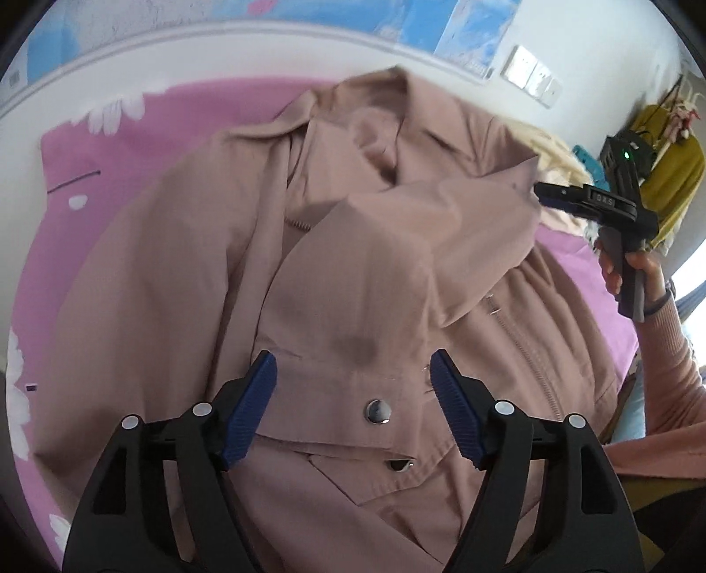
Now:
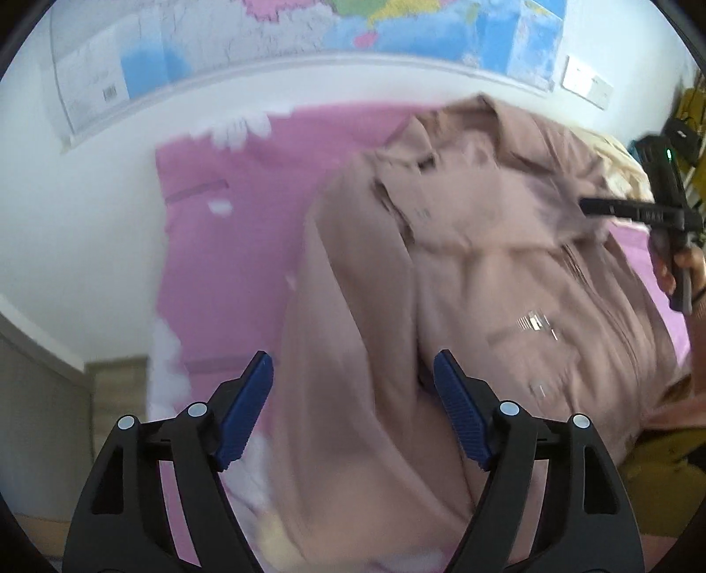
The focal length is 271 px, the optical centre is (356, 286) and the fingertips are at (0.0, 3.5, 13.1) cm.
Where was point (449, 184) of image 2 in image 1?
[320, 156]
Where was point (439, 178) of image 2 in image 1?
[307, 148]
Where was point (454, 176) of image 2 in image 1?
[328, 147]
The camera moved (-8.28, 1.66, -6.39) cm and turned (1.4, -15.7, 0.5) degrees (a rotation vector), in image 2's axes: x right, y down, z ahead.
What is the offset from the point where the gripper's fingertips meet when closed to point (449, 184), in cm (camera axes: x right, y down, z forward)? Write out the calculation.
In image 1: (320, 156)
Lens distortion: too large to triangulate
Depth by eye ≈ 28.8 cm
Right of the camera ≈ 10.9 cm
Down from the camera ≈ -11.9 cm
From the fingertips = (right, down, depth) − fingertips = (10.9, -11.9, 28.8) − (0.0, 3.5, 13.1) = (10.9, -15.4, 15.7) cm
Between the fingers? no
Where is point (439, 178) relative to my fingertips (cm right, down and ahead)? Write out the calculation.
In image 1: (307, 148)
Lens distortion: too large to triangulate
Depth by eye ≈ 29.3 cm
Right of the camera ≈ 9.8 cm
Down from the camera ≈ -12.8 cm
From the fingertips = (right, down, depth) − fingertips = (9.8, -12.8, 29.3) − (0.0, 3.5, 13.1) = (9.8, -16.3, 16.2) cm
Between the fingers? no
